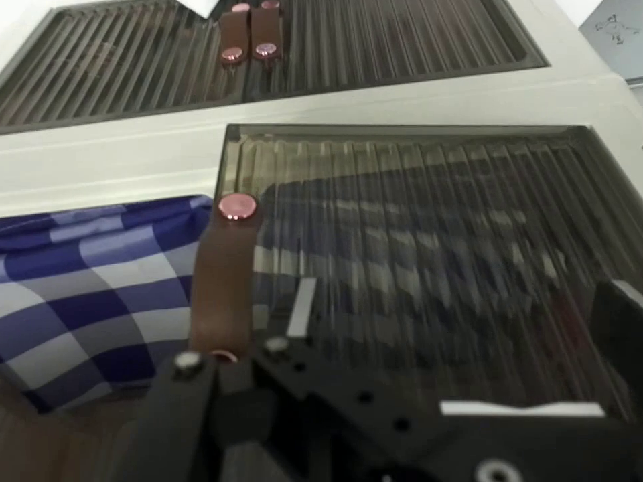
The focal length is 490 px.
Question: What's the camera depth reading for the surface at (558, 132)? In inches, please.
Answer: around 10.1 inches

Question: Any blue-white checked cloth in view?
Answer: yes

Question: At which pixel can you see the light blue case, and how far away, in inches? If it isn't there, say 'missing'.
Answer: missing

